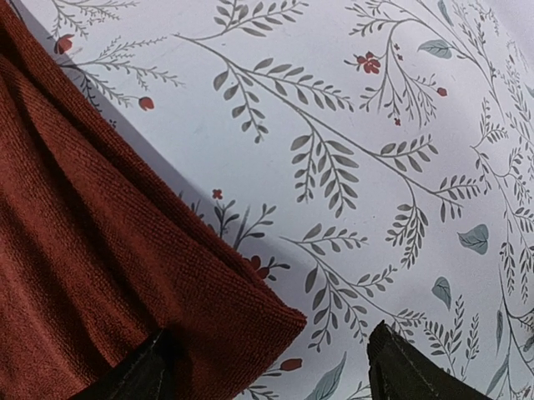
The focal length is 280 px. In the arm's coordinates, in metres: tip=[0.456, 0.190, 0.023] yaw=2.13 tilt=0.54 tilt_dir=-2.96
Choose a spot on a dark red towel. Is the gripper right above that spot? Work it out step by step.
Dark red towel: at (108, 260)
Where the gripper would land: (272, 343)
Gap right in the picture ≈ -0.057 m
Gap up in the picture ≈ 0.031 m
Picture right, in the arm's axes = (cos(yaw), sin(yaw)) = (cos(2.13), sin(2.13)) = (-0.531, 0.848)
Picture up, in the arm's axes = (-sin(yaw), cos(yaw)) = (-0.848, -0.531)
Move = gap right × picture right + gap up × picture up = -0.057 × (-0.531, 0.848) + 0.031 × (-0.848, -0.531) = (0.004, -0.065) m
Target = tip + move = (0.456, 0.190) + (0.004, -0.065) = (0.460, 0.125) m
Distance to move = √(0.004² + (-0.065)²) = 0.065 m
Lined up (within 0.02 m)? 0.065 ≥ 0.02, so no
